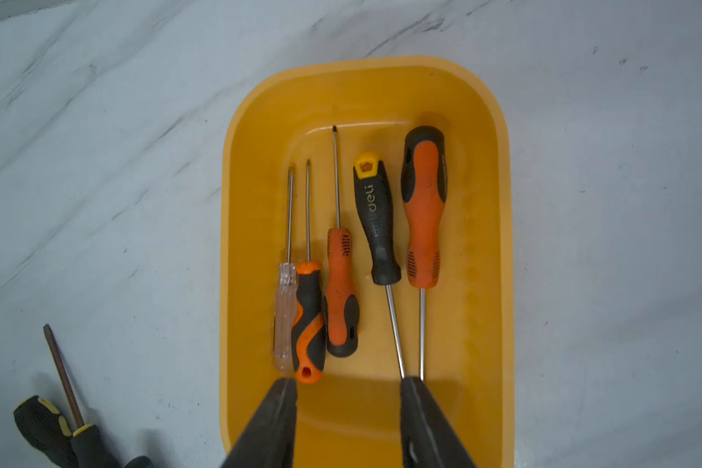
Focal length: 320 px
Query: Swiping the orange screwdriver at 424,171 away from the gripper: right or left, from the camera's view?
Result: right
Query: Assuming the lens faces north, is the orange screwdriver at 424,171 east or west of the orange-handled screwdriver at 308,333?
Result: east
